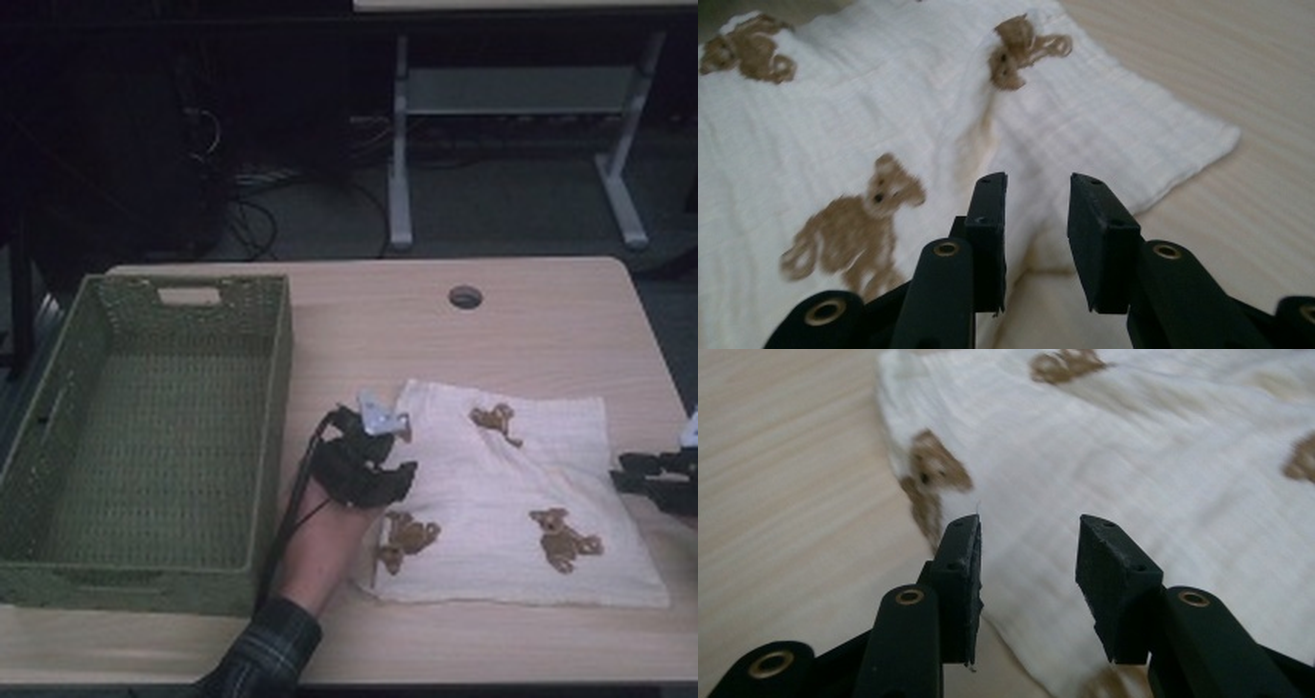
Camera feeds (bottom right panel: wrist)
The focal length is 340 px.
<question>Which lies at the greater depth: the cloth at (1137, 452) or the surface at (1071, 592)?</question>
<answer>The cloth at (1137, 452) is the more distant one.</answer>
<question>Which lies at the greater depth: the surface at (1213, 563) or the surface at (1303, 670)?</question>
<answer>The surface at (1213, 563) is the more distant one.</answer>
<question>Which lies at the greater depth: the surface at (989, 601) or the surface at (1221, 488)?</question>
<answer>The surface at (1221, 488) is the more distant one.</answer>
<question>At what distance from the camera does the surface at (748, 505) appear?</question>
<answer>The depth is 16.1 cm.</answer>
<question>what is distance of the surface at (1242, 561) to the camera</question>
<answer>15.8 cm.</answer>
